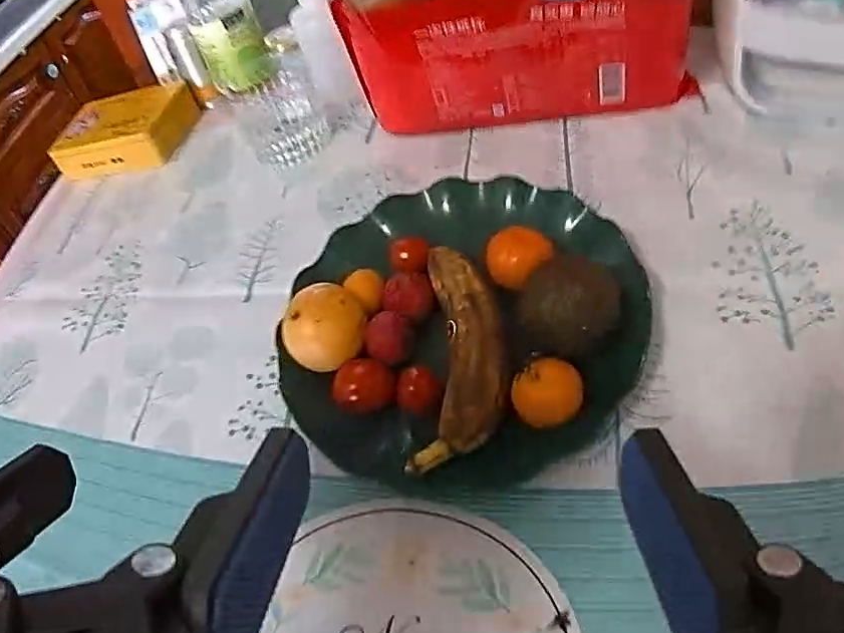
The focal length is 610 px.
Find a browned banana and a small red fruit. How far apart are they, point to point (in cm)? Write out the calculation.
Browned banana: at (475, 386), depth ≈ 33.3 cm
Small red fruit: at (363, 386), depth ≈ 35.8 cm
Offset in the image plane ≈ 6.6 cm
Depth offset = 35.8 - 33.3 = 2.5 cm
Total distance = sqrt(offset in the image plane^2 + depth offset^2) = sqrt(6.6^2 + 2.5^2) = 7.1 cm
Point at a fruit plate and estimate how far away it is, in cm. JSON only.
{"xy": [459, 215], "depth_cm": 45.1}
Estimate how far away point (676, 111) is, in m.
0.51
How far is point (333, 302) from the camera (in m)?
0.37
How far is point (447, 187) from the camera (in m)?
0.46
